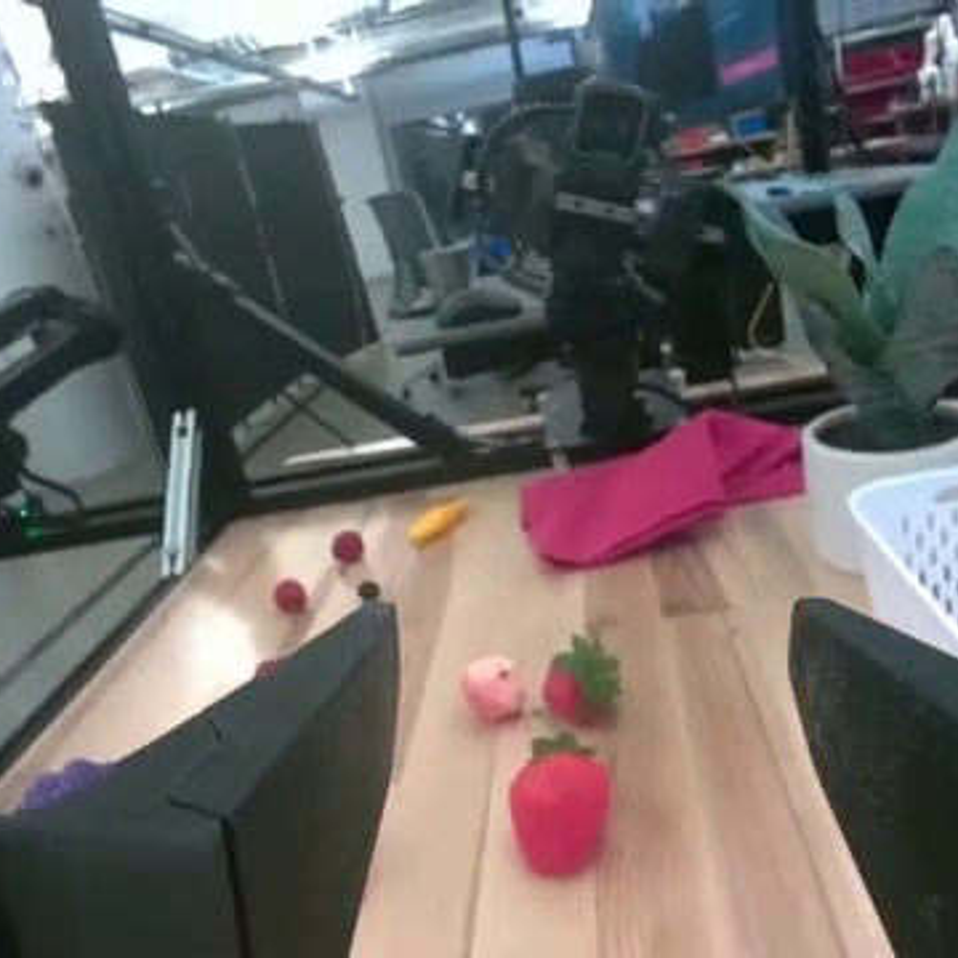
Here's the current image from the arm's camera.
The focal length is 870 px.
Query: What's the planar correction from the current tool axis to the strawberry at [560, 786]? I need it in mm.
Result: right 7 millimeters, down 165 millimeters
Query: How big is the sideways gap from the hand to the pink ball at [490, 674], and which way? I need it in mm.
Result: left 22 millimeters
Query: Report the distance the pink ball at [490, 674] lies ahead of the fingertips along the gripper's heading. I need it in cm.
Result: approx. 26 centimeters
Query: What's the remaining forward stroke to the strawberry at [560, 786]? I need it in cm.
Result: approx. 17 centimeters
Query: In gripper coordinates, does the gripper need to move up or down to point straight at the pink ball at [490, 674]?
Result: down
